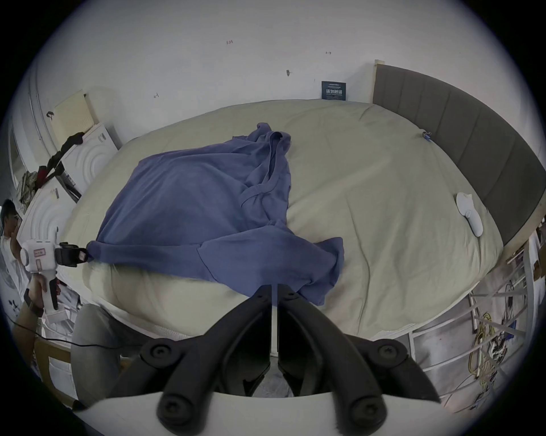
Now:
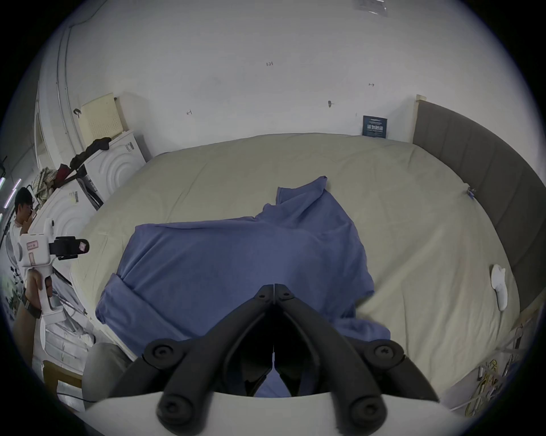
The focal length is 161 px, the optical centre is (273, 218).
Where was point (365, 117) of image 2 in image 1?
[324, 83]
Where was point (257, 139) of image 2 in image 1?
[219, 111]
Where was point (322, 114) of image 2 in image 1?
[281, 82]
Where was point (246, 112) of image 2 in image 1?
[209, 88]
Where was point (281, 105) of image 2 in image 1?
[241, 78]
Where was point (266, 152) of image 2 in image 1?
[227, 118]
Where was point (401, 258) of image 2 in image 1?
[345, 177]
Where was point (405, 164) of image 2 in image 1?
[358, 116]
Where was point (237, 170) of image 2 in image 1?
[200, 135]
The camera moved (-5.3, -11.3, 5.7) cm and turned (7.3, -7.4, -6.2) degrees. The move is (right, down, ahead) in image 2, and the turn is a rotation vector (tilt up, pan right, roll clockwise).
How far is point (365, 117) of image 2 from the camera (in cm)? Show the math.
Same point in image 1: (324, 83)
Lens distortion: too large to triangulate
Depth by eye ≈ 78.9 cm
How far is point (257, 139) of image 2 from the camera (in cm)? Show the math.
Same point in image 1: (219, 111)
Lens distortion: too large to triangulate
Depth by eye ≈ 86.4 cm
